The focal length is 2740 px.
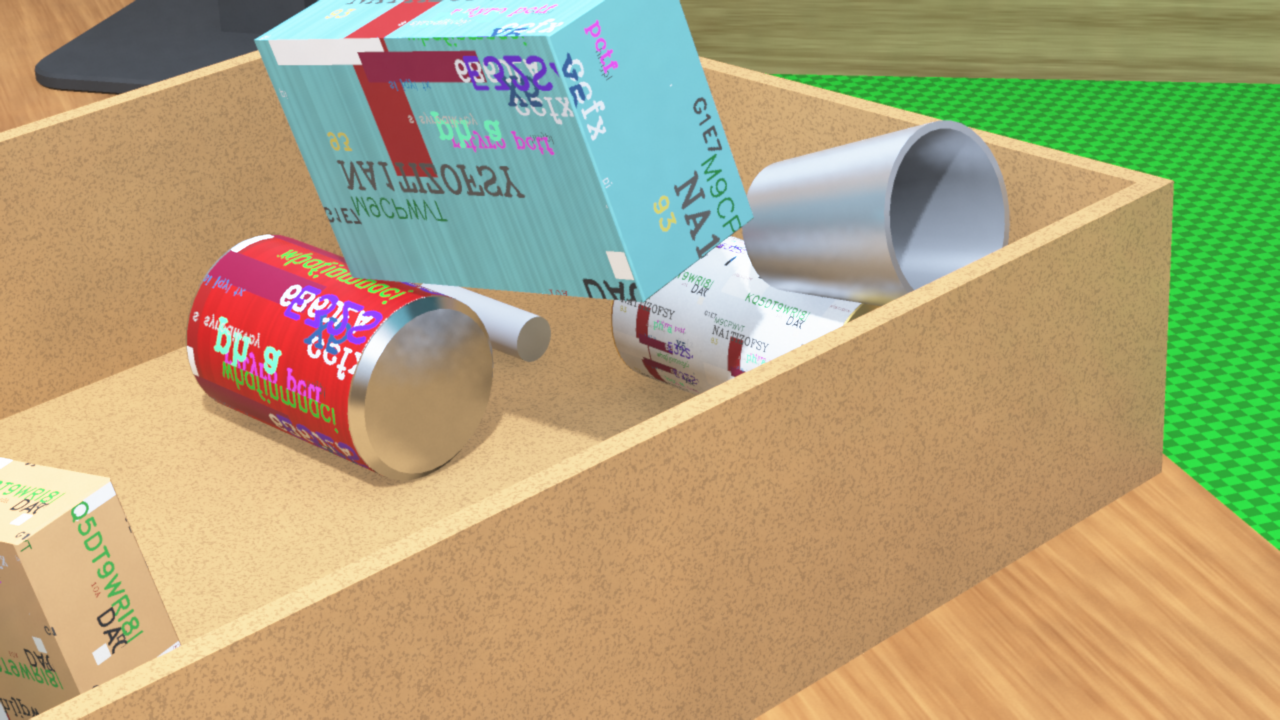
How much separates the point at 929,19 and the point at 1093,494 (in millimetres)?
2387

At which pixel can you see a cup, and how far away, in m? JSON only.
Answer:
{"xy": [847, 214], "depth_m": 0.991}

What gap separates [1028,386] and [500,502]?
25.4 cm

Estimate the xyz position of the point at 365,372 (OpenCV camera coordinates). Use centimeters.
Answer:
(-10.3, 0.5, 103.2)

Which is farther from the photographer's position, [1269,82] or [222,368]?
[1269,82]

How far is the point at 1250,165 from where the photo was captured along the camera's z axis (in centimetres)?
306.5

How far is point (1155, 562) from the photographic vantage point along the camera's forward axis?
99.2 cm

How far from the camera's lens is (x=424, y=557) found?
773 millimetres

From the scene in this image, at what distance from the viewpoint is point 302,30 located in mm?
1017

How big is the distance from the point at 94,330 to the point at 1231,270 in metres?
1.838

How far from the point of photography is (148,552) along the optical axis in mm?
1025

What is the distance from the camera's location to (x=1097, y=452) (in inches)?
40.10

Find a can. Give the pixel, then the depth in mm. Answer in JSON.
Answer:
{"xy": [340, 356], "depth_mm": 1038}

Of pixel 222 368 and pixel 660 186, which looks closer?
pixel 660 186

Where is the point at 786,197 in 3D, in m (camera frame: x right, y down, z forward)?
(0.055, -0.061, 1.021)

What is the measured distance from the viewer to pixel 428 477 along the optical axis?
3.518ft

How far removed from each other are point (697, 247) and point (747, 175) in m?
0.190

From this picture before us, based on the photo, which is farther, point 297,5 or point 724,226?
point 297,5

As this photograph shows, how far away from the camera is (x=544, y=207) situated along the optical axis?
0.961 meters
